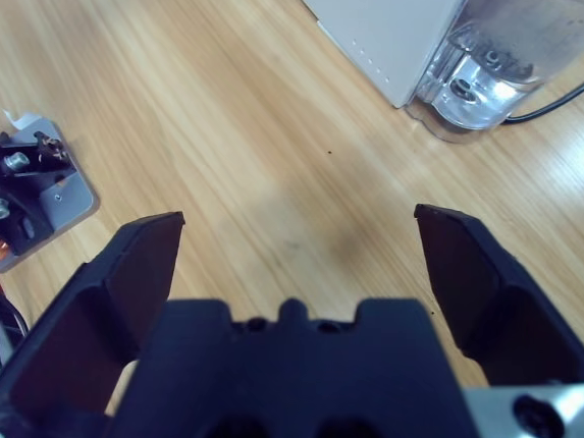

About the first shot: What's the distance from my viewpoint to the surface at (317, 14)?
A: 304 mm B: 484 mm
A
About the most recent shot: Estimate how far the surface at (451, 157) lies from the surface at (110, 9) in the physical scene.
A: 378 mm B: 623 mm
A
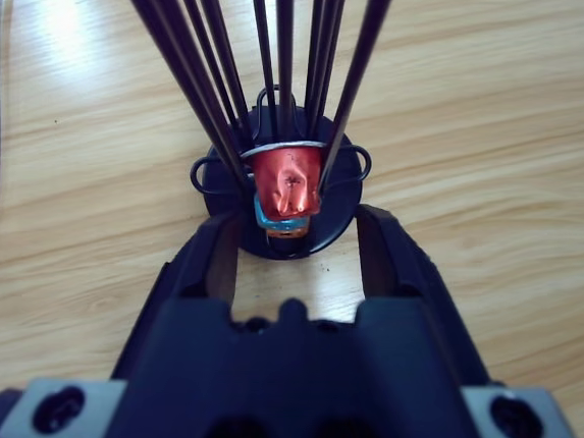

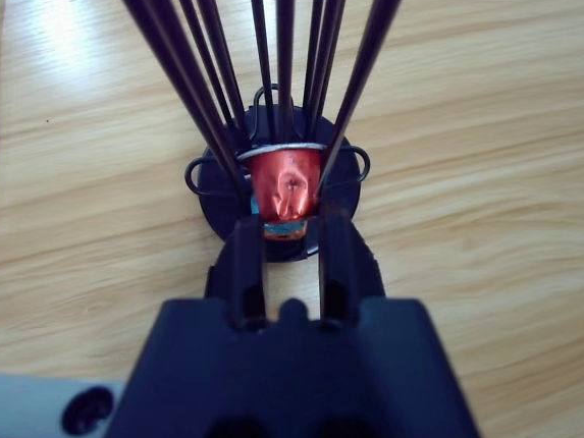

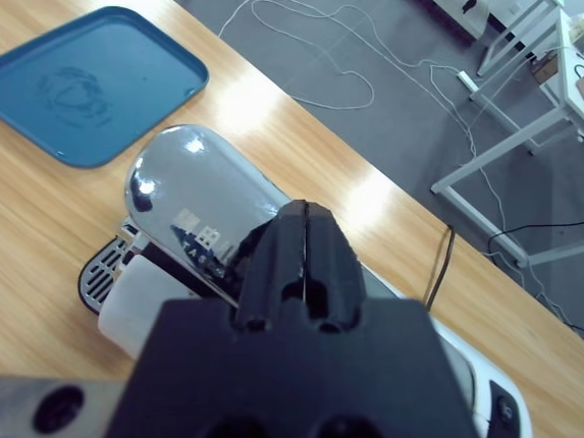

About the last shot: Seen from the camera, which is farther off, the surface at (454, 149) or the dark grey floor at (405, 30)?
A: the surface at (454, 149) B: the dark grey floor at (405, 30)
B
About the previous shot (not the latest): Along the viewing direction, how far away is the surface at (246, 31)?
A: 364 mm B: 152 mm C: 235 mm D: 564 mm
C
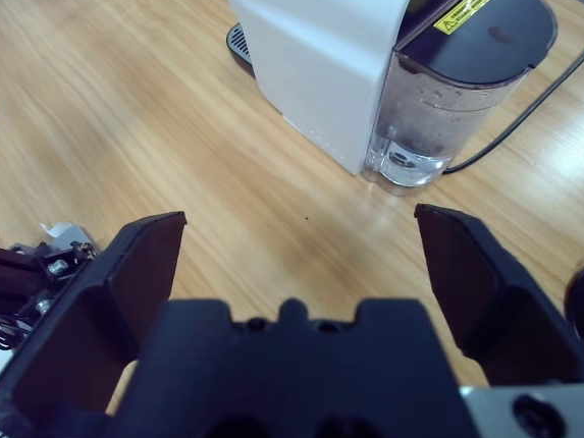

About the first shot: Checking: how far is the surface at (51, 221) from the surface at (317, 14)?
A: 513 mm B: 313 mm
B
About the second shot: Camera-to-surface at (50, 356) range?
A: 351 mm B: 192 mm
B
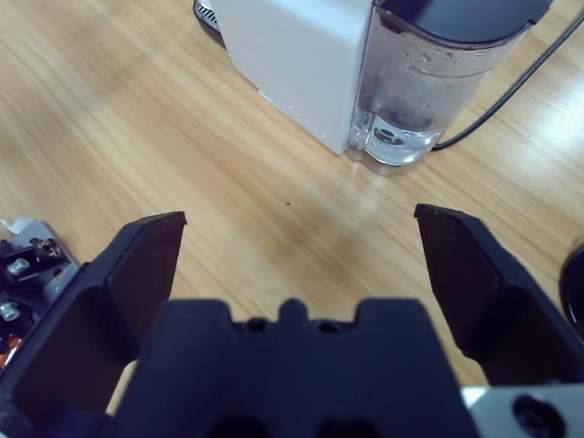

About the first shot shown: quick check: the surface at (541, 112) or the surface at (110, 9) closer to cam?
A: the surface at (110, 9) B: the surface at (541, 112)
B
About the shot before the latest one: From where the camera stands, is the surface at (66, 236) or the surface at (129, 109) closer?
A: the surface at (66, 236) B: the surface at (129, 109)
A
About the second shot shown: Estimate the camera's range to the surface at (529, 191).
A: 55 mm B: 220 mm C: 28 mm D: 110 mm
B
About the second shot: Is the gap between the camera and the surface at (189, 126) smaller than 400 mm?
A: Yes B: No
A
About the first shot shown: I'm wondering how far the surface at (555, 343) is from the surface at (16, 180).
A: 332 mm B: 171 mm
A
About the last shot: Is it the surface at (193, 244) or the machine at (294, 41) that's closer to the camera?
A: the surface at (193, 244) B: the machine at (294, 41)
B
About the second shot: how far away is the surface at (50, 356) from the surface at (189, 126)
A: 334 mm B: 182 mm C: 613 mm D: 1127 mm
B
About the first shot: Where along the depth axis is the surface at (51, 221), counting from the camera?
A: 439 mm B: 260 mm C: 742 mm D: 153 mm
B
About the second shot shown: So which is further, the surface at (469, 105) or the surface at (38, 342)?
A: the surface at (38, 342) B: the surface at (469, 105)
B
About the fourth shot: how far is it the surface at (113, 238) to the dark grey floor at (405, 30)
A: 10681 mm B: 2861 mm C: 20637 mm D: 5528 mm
B
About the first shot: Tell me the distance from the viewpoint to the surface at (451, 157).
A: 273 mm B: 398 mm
A
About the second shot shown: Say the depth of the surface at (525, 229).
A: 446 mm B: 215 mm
B
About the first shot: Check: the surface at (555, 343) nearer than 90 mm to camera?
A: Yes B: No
A
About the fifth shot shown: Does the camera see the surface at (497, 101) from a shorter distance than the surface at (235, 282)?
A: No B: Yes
B
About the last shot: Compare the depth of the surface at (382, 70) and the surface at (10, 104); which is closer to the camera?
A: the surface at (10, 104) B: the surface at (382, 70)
B
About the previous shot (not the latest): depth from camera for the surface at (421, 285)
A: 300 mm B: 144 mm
A
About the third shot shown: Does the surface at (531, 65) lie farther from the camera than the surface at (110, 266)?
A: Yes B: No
A
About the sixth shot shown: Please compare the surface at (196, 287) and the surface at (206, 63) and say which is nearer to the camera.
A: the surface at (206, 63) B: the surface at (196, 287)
B
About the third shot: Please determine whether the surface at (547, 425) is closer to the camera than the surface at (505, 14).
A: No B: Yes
B
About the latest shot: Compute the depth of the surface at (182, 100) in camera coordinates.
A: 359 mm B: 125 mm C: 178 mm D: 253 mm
A
